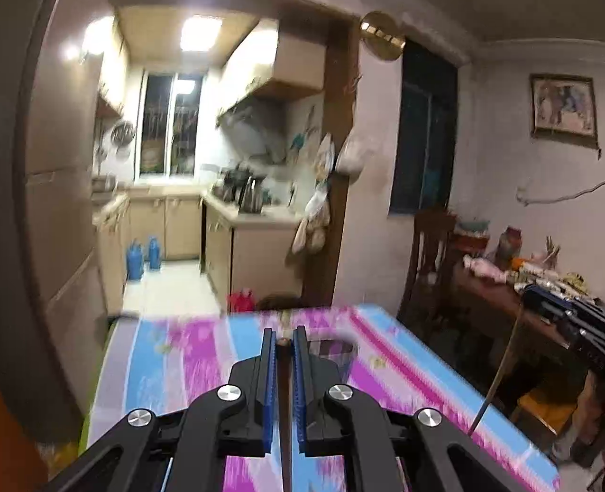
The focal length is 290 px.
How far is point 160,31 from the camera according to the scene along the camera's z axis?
1841 mm

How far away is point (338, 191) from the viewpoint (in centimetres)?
168.0

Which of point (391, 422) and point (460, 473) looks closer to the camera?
point (460, 473)

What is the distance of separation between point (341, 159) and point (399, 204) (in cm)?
66.2

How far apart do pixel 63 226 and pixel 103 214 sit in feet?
3.24

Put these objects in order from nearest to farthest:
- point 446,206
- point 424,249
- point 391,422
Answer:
1. point 391,422
2. point 424,249
3. point 446,206

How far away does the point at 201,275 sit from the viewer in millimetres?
2803

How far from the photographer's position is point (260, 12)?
4.316 feet

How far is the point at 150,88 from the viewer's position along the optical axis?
2.78 m

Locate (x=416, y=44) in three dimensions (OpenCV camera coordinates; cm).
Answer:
(90.1, -154.4, 172.9)

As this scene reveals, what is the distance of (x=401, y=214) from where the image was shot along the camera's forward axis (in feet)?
6.34

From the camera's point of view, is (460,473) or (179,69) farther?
(179,69)

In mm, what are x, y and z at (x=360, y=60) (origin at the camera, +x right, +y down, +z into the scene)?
(360, -1094, 1458)

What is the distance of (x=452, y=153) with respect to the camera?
2.20 metres

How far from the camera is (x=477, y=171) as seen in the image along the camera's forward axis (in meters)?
2.16

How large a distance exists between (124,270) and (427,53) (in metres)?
3.13

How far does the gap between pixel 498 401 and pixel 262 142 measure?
2548 mm

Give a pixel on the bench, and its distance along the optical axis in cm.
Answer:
[401,363], 62.9 cm
